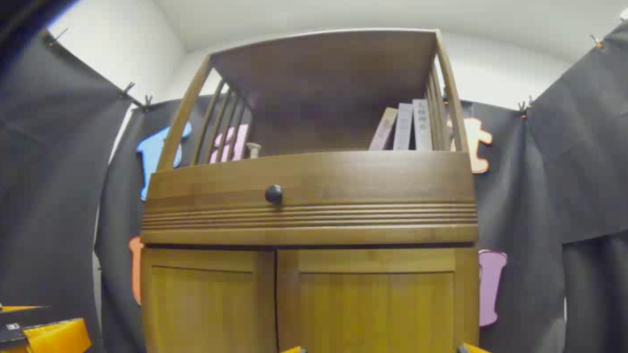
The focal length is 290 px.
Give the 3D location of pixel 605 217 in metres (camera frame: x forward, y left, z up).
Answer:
(0.524, -0.877, -0.077)

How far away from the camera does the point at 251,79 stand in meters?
0.804

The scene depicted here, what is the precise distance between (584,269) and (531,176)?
532 mm

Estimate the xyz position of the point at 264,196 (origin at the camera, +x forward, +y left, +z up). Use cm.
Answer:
(41.3, 7.2, -3.1)

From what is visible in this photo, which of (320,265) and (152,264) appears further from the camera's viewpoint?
(152,264)

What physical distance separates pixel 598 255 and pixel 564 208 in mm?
290

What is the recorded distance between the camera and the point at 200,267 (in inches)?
15.53

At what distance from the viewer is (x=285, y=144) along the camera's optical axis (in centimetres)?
89.5

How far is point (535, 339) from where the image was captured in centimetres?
64.9

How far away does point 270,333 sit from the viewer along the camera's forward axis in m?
0.331

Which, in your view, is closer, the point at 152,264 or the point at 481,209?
the point at 152,264

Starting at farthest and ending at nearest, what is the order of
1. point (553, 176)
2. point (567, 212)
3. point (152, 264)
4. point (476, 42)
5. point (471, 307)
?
point (476, 42)
point (553, 176)
point (567, 212)
point (152, 264)
point (471, 307)

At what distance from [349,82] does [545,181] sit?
94.6 centimetres

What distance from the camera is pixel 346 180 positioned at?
39.8 centimetres

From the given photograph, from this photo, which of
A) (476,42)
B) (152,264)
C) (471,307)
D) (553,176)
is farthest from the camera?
(476,42)

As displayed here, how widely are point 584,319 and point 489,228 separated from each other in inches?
21.89

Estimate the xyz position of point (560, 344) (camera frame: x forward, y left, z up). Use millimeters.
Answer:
(576, -901, -671)

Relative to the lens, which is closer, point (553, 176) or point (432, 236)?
point (432, 236)

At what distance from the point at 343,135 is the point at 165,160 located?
20.66 inches

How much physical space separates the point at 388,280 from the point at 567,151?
1.047m

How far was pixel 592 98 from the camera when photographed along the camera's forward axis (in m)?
0.642

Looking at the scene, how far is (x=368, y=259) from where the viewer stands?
0.344 meters

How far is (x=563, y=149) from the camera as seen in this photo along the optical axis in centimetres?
82.9
